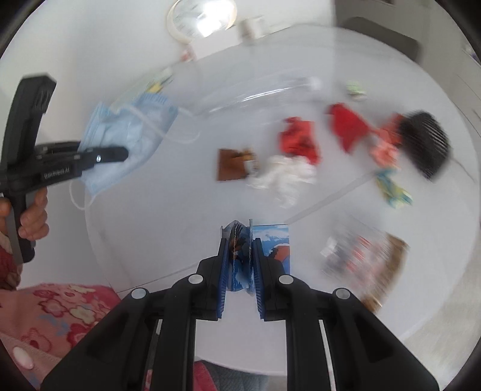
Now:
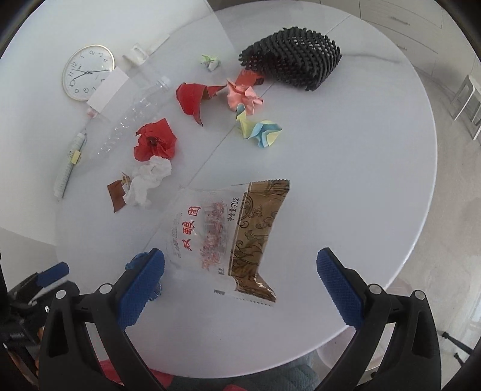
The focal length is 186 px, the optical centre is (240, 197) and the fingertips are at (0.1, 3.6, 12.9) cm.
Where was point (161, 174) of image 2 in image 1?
[305, 179]
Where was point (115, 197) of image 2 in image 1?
[226, 166]
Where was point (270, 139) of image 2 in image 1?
[398, 204]
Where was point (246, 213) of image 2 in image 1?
[391, 259]
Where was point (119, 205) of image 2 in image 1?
[227, 176]
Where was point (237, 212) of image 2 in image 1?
[388, 257]
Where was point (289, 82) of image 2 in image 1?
[413, 157]
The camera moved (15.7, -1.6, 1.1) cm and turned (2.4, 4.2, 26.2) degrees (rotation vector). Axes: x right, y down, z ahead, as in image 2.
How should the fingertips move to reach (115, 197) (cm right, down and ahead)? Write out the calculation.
In image 1: (226, 166)
Lens distortion: too large to triangulate
Depth by eye ≈ 26.2 cm
Right of the camera ≈ -21.0 cm
Down from the camera ≈ -0.1 cm
From the fingertips = (right, down, depth) - fingertips = (-21.0, -0.1, 26.2) - (0.1, 3.6, 12.9) = (-21.1, -3.7, 13.3) cm
If I closed now, would that point be between the fingertips? no
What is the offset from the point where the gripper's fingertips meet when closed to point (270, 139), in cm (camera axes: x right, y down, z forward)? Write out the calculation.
In image 1: (398, 204)
Lens distortion: too large to triangulate
Depth by eye ≈ 19.0 cm
Right of the camera ≈ 3.2 cm
Down from the camera ≈ -6.2 cm
From the fingertips = (right, down, depth) - fingertips = (3.2, -6.2, 19.0) - (0.1, 3.6, 12.9) = (3.1, -9.8, 6.1) cm
If I closed now, would that point be between the fingertips? no
